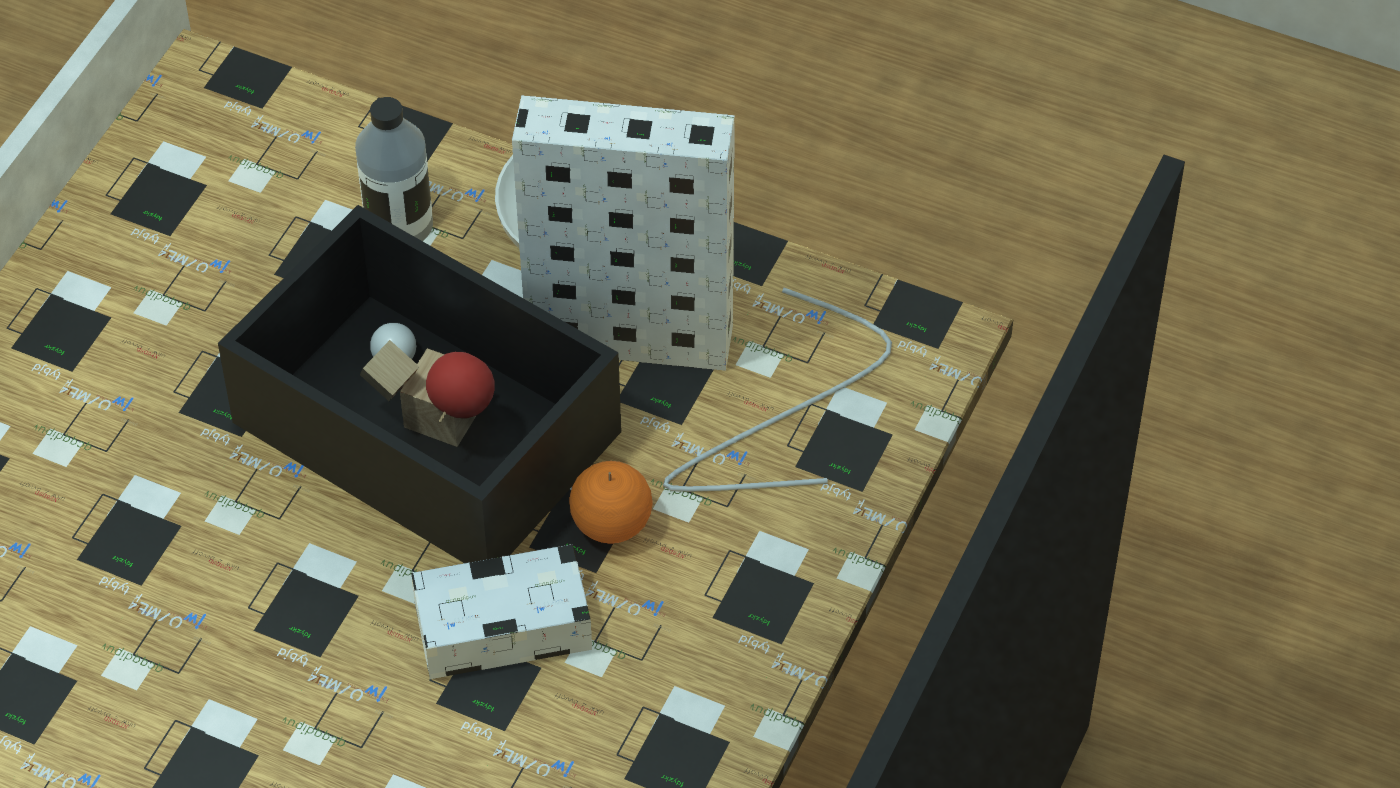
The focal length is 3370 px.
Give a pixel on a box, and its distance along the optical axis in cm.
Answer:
(502,611), 294.0 cm

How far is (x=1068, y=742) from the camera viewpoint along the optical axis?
11.733ft

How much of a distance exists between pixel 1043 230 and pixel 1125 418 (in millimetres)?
1002

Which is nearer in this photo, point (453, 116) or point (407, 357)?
point (407, 357)

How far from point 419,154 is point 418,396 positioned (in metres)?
0.25

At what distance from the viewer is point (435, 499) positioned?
297.8 centimetres

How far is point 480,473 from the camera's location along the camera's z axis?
3.09m

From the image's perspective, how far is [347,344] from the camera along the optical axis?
3.18 m

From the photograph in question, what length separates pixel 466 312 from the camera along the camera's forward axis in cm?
311.9

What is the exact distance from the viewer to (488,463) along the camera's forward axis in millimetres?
3094

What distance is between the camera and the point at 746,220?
13.558ft

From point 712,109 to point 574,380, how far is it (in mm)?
1217

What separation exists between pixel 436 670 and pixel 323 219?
1.781ft

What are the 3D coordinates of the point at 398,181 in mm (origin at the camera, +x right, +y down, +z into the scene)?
(-284, -200, 3174)

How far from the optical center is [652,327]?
3123 millimetres

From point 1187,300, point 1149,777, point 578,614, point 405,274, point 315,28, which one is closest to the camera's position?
point 578,614

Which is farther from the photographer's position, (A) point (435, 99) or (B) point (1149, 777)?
(A) point (435, 99)

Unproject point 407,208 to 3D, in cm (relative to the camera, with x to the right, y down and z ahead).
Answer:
(-27.8, -17.6, 320.8)
